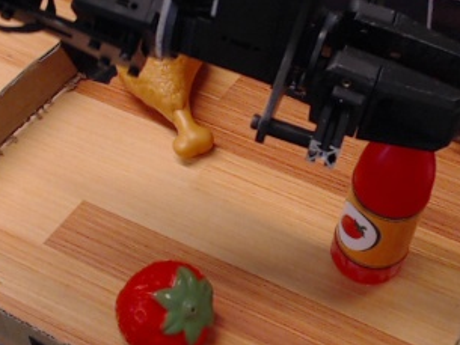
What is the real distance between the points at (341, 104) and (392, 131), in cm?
2.8
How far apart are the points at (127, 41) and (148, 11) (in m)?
0.016
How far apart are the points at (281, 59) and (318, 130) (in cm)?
2.7
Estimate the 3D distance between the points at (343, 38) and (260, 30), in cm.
4.1
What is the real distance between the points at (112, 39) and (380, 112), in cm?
9.9
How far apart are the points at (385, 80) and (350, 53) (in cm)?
1.6
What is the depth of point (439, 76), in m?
0.341
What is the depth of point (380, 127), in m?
0.328
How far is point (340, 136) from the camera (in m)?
0.298
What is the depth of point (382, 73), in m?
0.311
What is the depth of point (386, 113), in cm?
32.6
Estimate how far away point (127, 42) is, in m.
0.331
